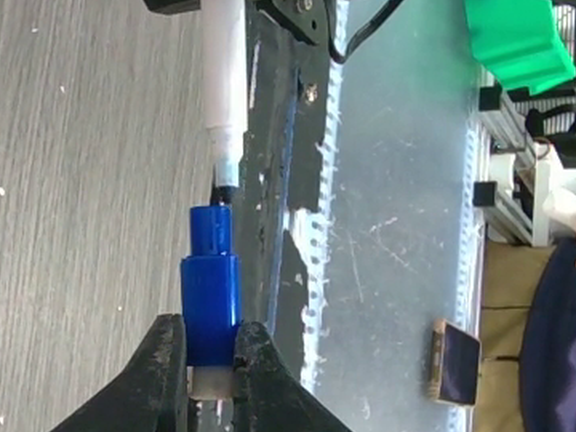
Along the optical axis, what's the offset from the point at 28,212 to the point at 399,402? A rough figure will do. Answer in a sentence.

The point at 399,402 sits 36 centimeters further back.

Along the optical axis, what's the offset from the point at 63,154 to the point at 274,36? A rough figure will do. Answer in a sentence.

The point at 274,36 sits 15 centimeters further back.

Along the optical axis, what's the offset from the point at 287,400 to the point at 428,114? A rough figure will do. Answer in a sentence.

The point at 428,114 sits 57 centimeters further back.

What distance is there between the point at 436,308 and the point at 399,402? A rough figure will do. Tell me briefly.

About 13 centimeters, straight-line.

Need depth of the point at 436,308 from the camera. A rough figure will do. Tell me briefly.

70 centimeters from the camera.

